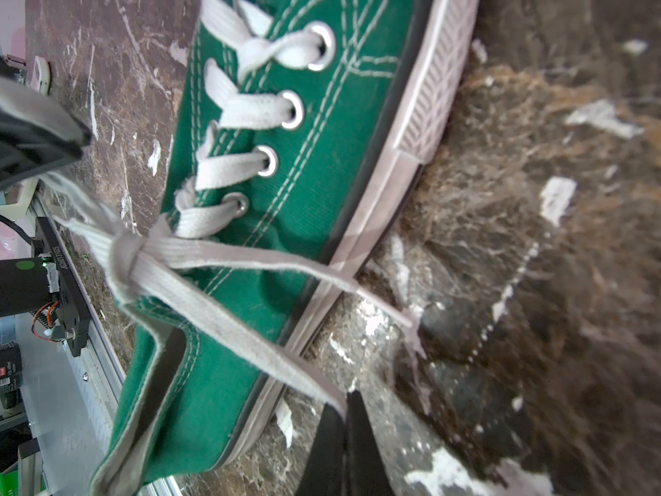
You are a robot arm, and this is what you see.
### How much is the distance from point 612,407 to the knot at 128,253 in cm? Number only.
13.9

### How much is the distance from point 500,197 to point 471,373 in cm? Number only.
5.3

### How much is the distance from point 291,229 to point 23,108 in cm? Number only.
7.2

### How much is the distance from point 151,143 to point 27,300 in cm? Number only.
29.2

